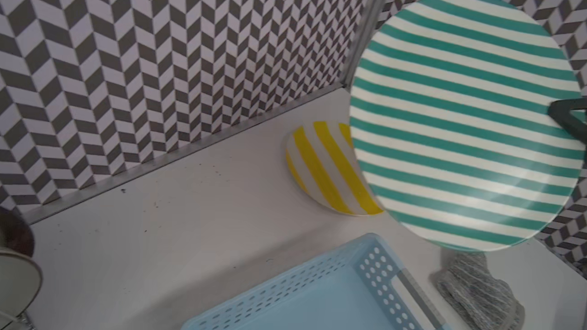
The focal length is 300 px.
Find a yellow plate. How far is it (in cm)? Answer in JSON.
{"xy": [322, 166], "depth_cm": 64.2}
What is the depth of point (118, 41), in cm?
39.0
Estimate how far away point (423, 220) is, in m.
0.300
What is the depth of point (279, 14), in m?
0.563
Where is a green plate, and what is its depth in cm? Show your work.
Position in the image: (465, 120)
Edges: (351, 130), (549, 116)
Size in pixels = sqrt((549 - 351)**2 + (130 - 116)**2) = 198 px
Actual size ~ 20.6 cm
Distance = focal length * actual size / size in pixels = 300 * 20.6 / 198 = 31.2 cm
